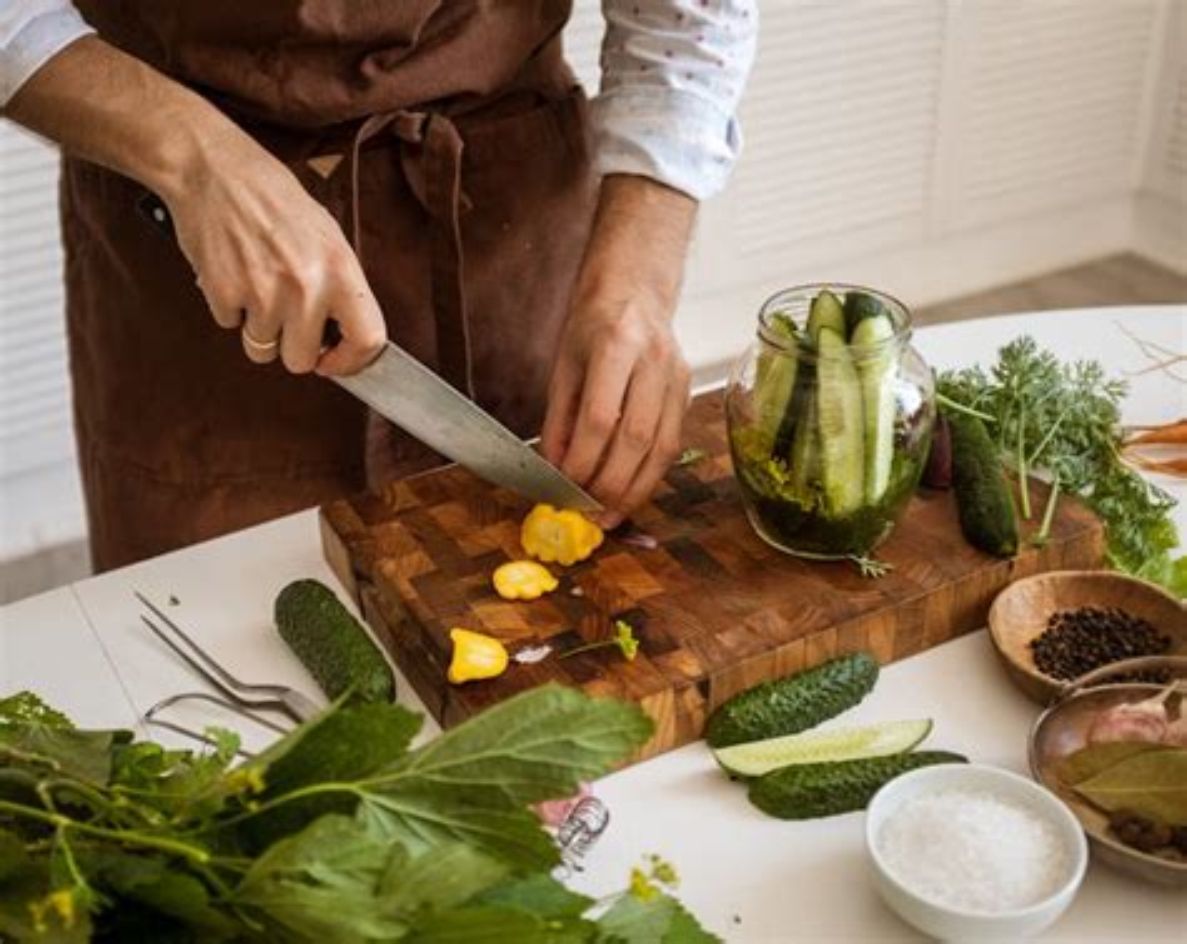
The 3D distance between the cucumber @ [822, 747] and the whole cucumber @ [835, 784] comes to four centimetres.
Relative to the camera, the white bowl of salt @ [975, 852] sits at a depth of one hundred twenty centimetres.
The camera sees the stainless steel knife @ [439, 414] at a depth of one hundred forty-one centimetres.
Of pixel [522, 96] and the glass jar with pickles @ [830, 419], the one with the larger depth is pixel [522, 96].
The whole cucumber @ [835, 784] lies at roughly one hundred twenty-six centimetres from the camera.
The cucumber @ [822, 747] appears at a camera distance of one hundred thirty centimetres.
